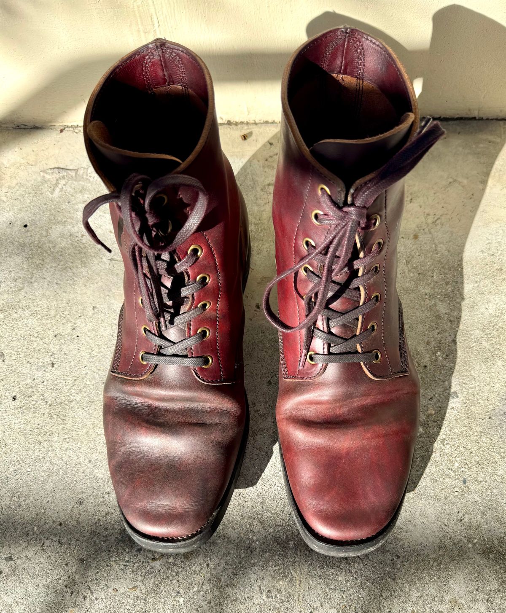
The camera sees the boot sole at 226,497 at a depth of 0.503 m.
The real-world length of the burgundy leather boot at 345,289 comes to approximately 0.385 m.
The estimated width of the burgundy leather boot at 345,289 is 0.094 m.
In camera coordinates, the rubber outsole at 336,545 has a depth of 0.475 m.
